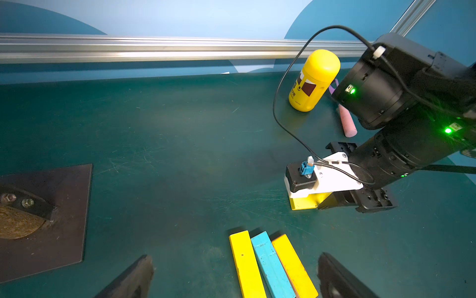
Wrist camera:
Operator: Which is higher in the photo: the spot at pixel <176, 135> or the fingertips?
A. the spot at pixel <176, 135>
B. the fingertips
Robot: A
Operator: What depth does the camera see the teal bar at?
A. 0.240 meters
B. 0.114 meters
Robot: A
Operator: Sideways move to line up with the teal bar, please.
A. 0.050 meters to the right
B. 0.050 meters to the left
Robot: A
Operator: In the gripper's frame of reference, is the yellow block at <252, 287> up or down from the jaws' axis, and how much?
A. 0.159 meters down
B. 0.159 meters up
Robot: A
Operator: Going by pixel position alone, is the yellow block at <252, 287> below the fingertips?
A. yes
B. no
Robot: A
